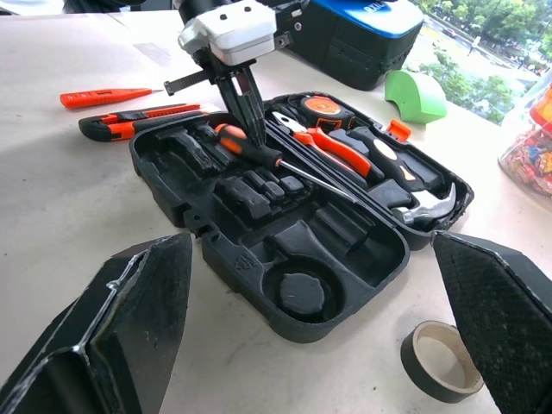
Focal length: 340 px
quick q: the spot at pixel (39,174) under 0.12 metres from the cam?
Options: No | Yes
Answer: No
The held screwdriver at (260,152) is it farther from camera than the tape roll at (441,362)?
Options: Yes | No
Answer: Yes
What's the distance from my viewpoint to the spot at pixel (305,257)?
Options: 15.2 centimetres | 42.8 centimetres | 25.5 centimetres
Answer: 25.5 centimetres
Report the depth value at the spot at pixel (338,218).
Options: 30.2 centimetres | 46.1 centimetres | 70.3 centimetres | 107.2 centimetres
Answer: 30.2 centimetres
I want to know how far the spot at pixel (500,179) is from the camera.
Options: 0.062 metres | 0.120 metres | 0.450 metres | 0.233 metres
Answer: 0.450 metres
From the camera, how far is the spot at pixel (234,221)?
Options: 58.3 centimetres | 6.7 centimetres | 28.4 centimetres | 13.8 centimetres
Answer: 28.4 centimetres
